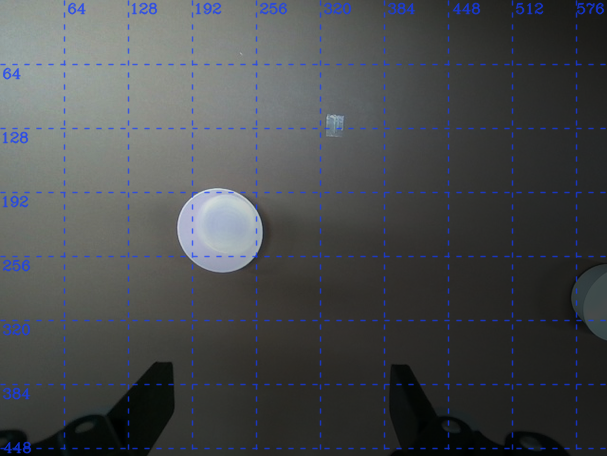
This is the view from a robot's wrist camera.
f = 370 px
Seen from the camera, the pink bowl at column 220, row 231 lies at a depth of 55.7 cm.
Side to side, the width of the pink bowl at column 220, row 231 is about 12.5 cm.
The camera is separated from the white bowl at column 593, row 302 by 54.4 cm.
